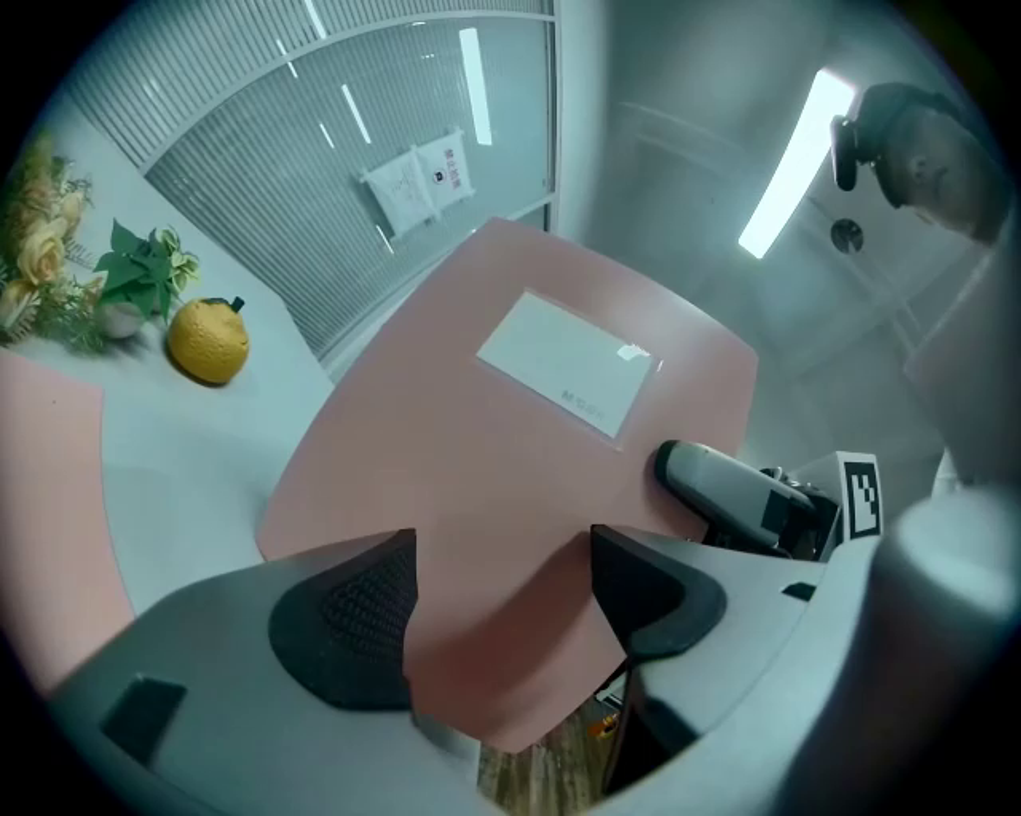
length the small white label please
Approximately 3 inches.

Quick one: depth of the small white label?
It's roughly 5 inches from the lens.

